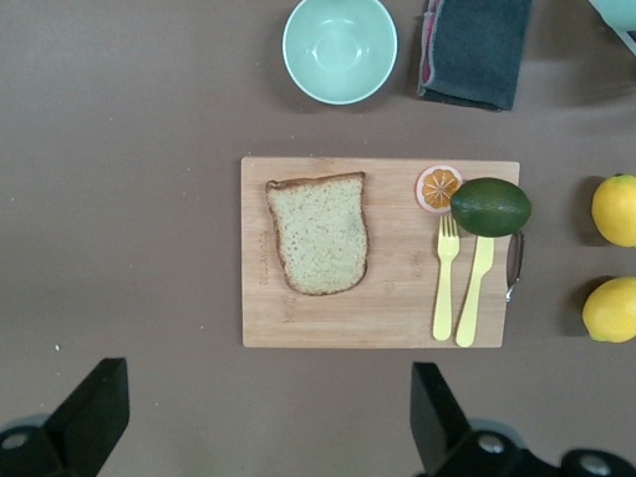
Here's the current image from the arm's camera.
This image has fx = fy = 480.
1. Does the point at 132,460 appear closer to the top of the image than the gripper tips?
No.
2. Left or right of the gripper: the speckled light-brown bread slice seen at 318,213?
To reach the speckled light-brown bread slice seen at 318,213, the hand has to go right.
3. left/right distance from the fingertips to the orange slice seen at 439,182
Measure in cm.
The TCP must translate sideways to align with the orange slice seen at 439,182, by 17.3 centimetres right.
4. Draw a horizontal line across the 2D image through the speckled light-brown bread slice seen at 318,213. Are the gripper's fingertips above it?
No.
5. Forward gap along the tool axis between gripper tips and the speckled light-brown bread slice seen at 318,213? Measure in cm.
Projected onto the approach axis, the distance from the fingertips to the speckled light-brown bread slice seen at 318,213 comes to 39.5 centimetres.
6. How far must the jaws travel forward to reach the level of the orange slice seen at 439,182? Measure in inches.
Measured along the approach axis, the fingertips are short of the orange slice seen at 439,182 by 16.0 inches.
